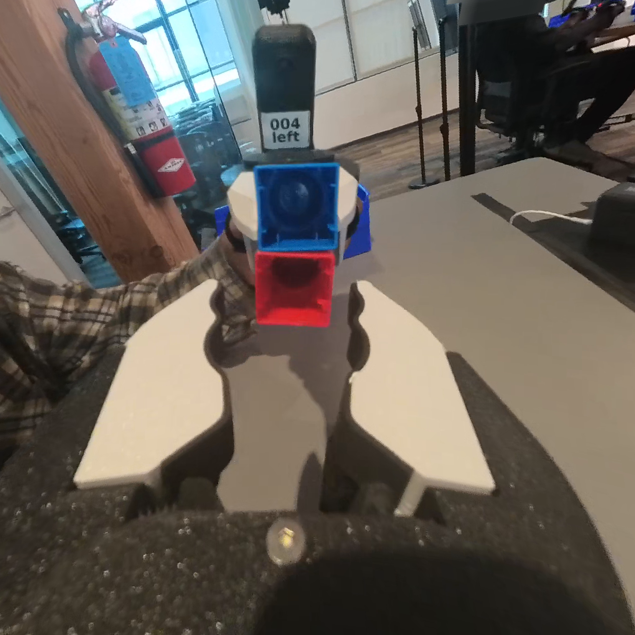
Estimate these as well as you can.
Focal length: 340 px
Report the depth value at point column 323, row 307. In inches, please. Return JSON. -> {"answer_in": 5.7}
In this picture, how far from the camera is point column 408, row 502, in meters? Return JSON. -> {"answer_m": 0.067}
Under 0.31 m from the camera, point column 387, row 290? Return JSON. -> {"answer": false}
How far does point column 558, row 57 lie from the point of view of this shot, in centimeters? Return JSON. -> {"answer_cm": 183.9}
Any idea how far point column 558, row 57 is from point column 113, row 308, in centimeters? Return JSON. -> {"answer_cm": 246.8}
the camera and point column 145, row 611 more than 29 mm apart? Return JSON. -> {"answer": true}
